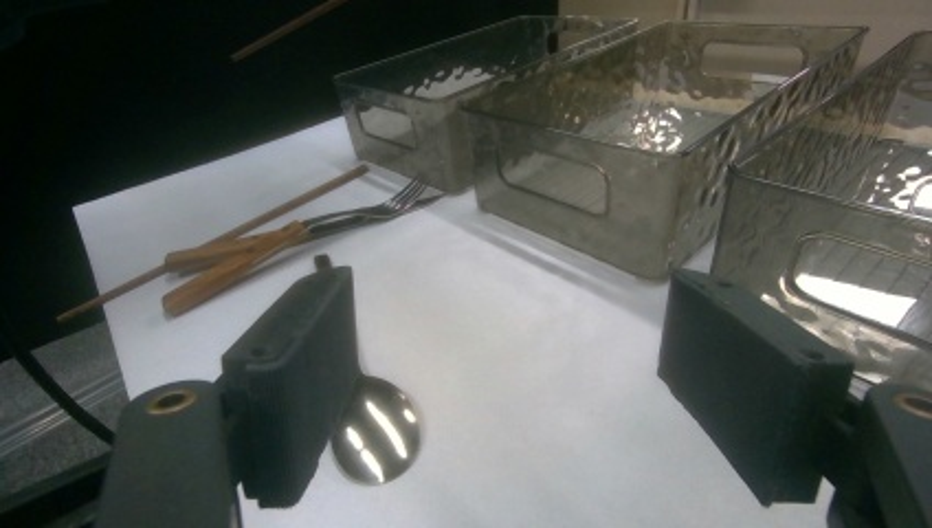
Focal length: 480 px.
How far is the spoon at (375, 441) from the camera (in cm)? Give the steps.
Physical size ≈ 4.3 cm
Edge pixels: (359, 480), (399, 389)
Apparent size = √((399 - 359)² + (480 - 389)²) = 99 px
Distance from the camera = focal length · physical size / apparent size = 480 · 4.3 / 99 = 20.8 cm
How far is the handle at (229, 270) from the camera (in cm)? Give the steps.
Physical size ≈ 9.8 cm
Edge pixels: (166, 311), (301, 225)
Apparent size = √((301 - 166)² + (311 - 225)²) = 160 px
Distance from the camera = focal length · physical size / apparent size = 480 · 9.8 / 160 = 29.4 cm
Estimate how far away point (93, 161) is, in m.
0.965
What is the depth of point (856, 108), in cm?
28.6
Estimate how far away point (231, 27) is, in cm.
96.1
